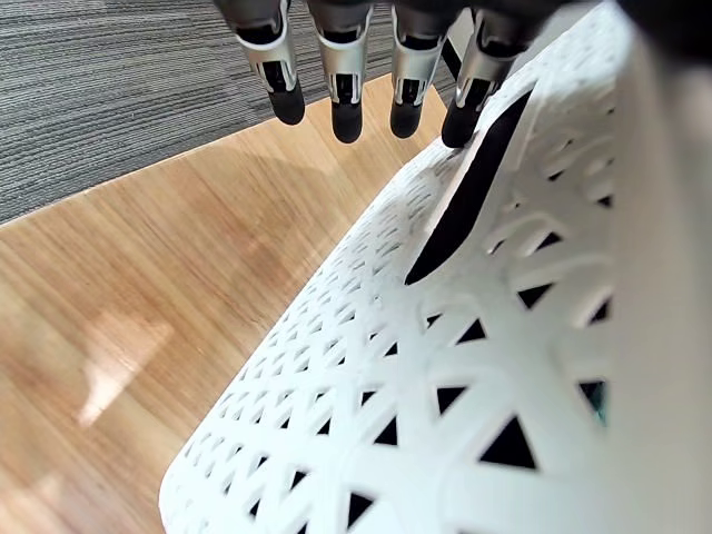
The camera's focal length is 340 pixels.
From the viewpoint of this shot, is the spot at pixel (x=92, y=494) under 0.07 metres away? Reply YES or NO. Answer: NO
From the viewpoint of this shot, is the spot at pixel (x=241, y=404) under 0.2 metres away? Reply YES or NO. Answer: YES
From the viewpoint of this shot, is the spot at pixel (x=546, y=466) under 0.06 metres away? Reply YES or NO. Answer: YES
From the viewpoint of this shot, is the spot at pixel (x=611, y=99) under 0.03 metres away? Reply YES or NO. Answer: NO
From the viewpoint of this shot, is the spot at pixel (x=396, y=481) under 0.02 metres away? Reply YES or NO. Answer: NO
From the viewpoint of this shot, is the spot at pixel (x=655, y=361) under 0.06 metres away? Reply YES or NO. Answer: YES
